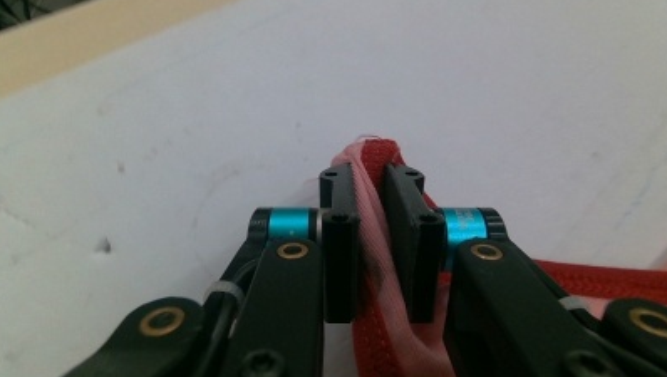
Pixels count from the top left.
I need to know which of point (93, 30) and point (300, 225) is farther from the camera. Point (93, 30).
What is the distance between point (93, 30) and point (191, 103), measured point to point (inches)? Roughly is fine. ~3 inches.
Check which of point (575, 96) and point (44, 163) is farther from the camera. Point (575, 96).
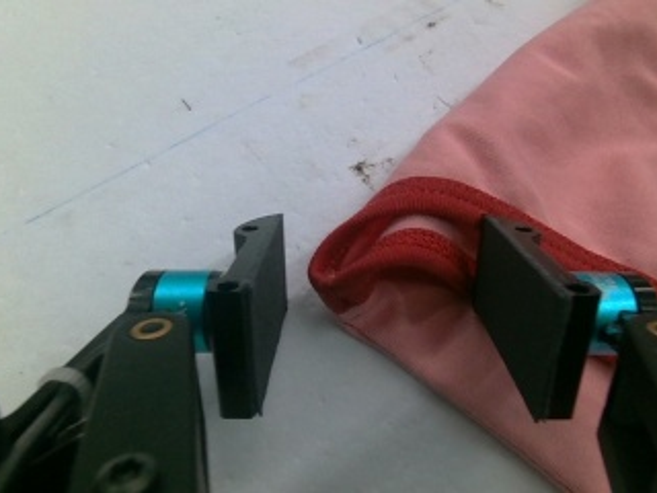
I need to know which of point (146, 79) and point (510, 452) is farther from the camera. Point (146, 79).
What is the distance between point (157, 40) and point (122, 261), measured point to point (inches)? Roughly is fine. ~3 inches.
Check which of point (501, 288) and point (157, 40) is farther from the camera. Point (157, 40).
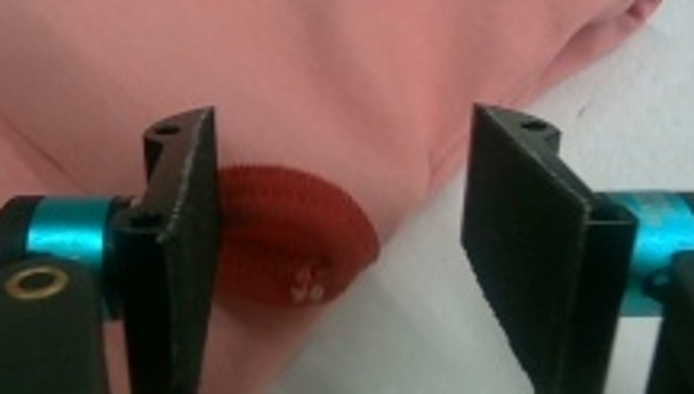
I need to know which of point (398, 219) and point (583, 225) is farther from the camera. Point (398, 219).
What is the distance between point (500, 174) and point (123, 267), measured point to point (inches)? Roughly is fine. ~2 inches.
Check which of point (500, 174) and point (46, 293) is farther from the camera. Point (500, 174).
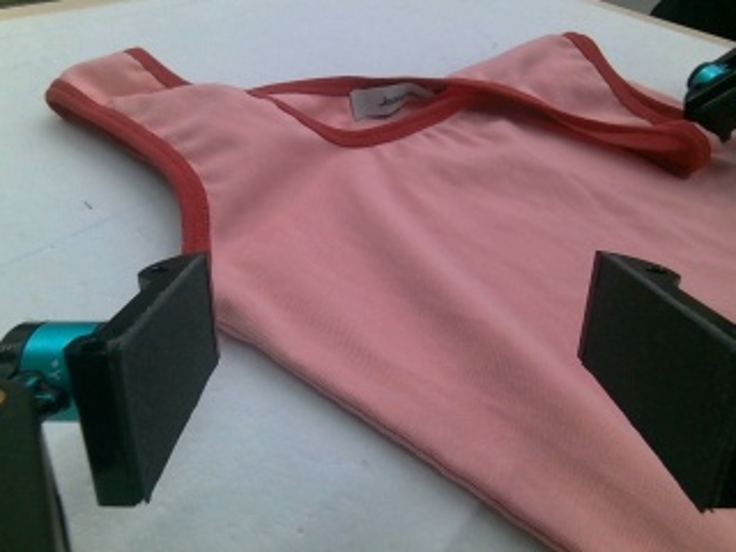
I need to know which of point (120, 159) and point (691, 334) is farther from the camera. Point (120, 159).
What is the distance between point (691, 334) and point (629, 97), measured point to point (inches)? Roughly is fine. ~10 inches.
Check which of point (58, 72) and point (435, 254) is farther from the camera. Point (58, 72).
